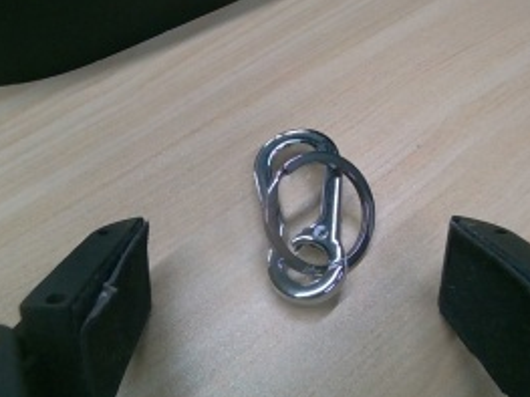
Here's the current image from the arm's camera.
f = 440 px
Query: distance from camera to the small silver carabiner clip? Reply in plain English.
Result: The picture puts the small silver carabiner clip at a depth of 4.1 in.
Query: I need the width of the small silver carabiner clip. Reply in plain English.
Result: The true width of the small silver carabiner clip is 1.1 in.
